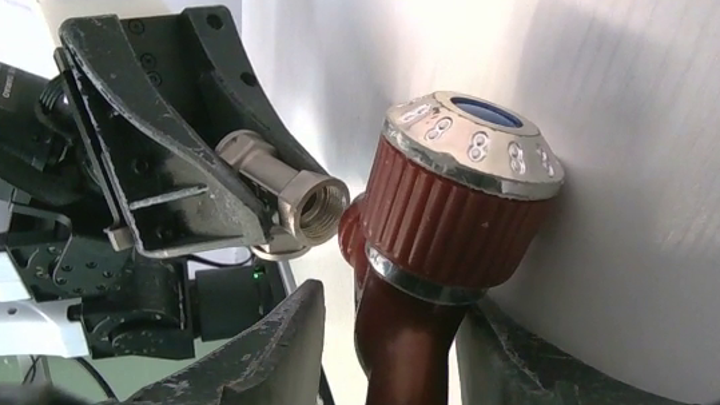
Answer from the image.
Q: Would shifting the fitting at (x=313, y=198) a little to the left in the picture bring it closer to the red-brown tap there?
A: No
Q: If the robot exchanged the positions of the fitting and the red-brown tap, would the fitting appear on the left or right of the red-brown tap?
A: Right
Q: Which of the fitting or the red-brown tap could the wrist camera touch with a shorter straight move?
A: The red-brown tap
